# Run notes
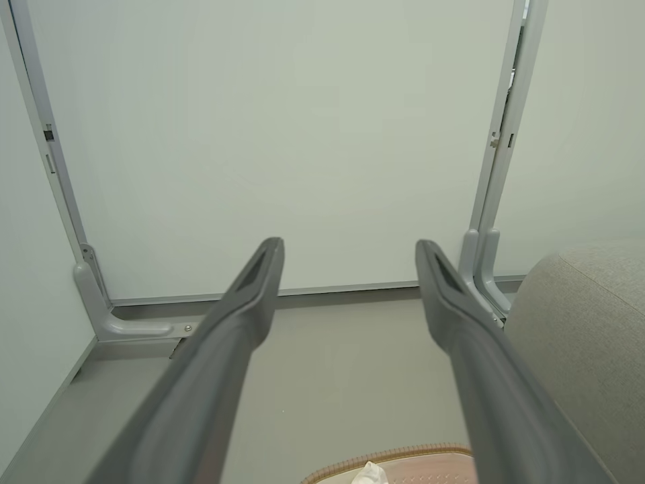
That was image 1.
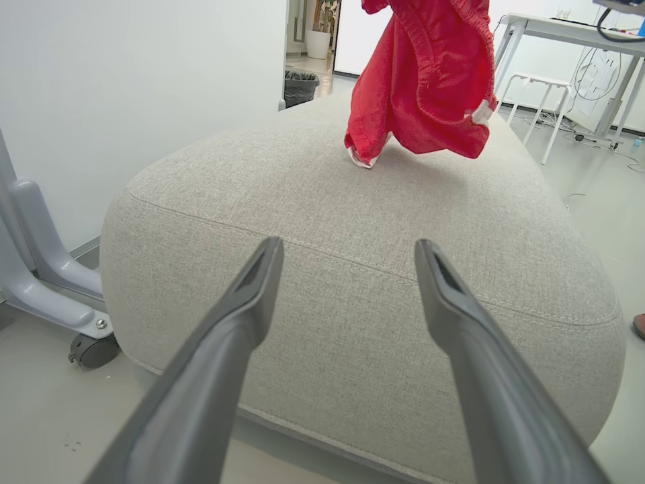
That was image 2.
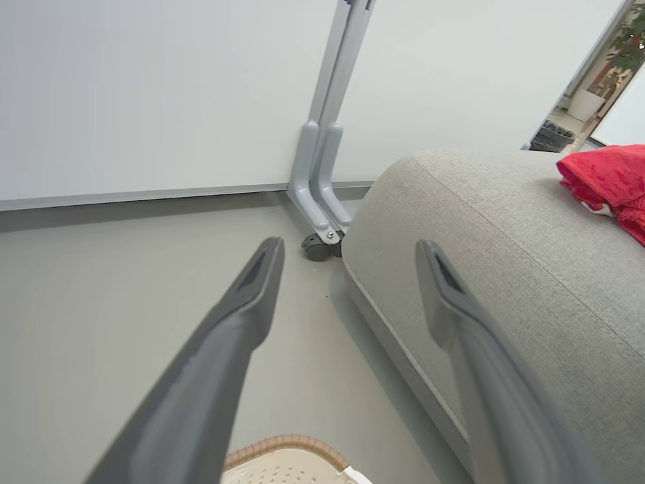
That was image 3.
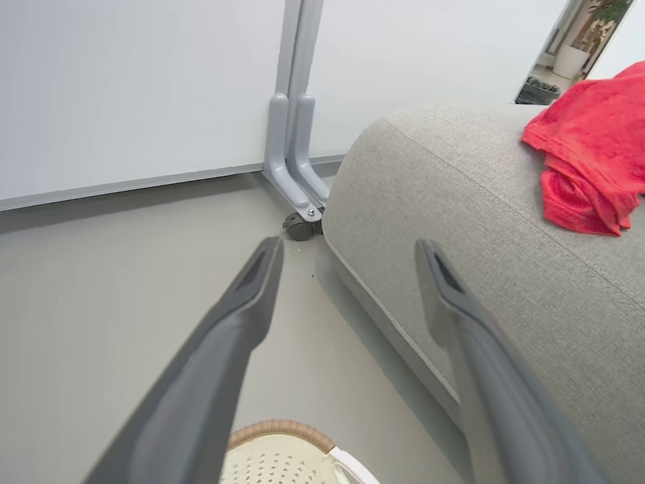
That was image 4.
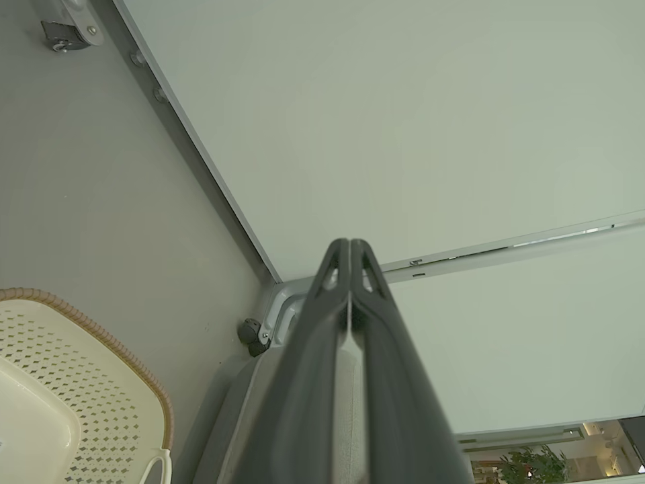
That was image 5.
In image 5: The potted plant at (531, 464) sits 404.1cm from the camera.
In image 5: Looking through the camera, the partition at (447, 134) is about 69.2cm away.
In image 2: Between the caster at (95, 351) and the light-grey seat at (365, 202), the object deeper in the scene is the caster.
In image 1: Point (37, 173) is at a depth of 56.6cm.
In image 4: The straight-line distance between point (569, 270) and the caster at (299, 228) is 48.9cm.
